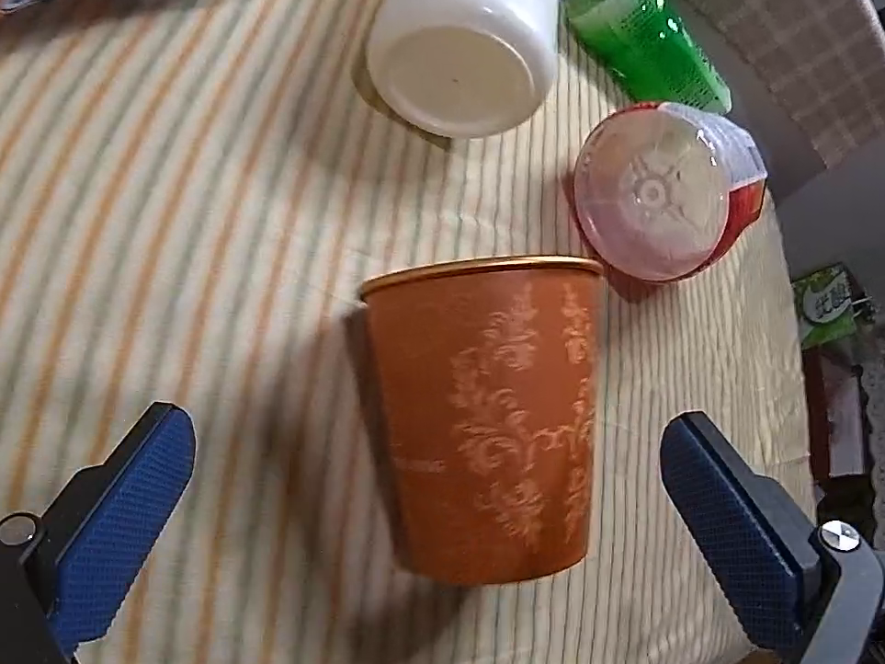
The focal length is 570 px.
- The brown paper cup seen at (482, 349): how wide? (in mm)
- 55 mm
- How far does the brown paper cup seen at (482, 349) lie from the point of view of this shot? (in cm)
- 13.1 cm
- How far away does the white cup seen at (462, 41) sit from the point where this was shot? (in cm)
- 18.1 cm
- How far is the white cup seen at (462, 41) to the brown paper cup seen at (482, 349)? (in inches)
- 4.2 in
